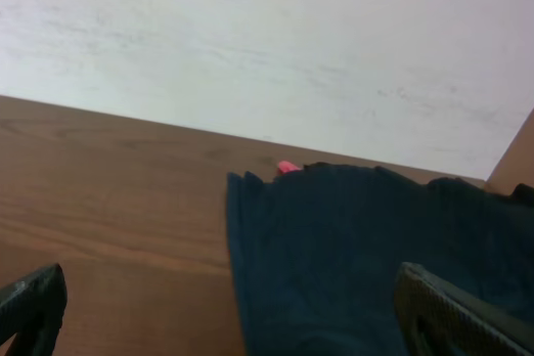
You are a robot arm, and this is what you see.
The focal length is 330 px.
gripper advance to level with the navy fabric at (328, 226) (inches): 10.3
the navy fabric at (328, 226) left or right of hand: right
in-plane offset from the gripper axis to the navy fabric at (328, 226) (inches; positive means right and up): 4.7, -6.1
